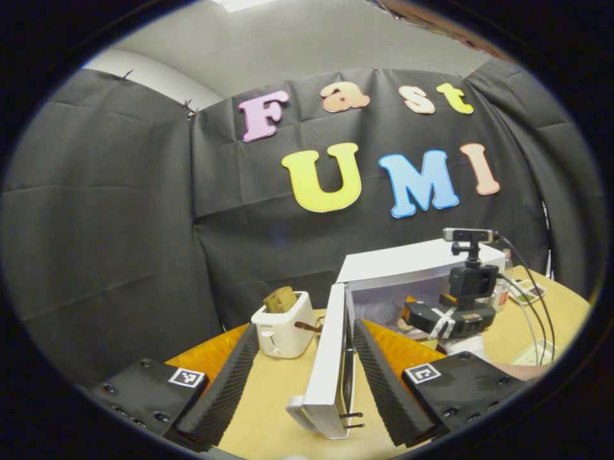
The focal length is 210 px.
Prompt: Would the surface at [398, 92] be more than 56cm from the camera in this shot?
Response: Yes

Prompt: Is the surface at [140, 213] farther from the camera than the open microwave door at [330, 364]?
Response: Yes

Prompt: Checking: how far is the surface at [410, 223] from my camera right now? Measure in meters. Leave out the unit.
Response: 0.83

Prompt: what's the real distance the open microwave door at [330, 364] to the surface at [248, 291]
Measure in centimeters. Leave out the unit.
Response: 78

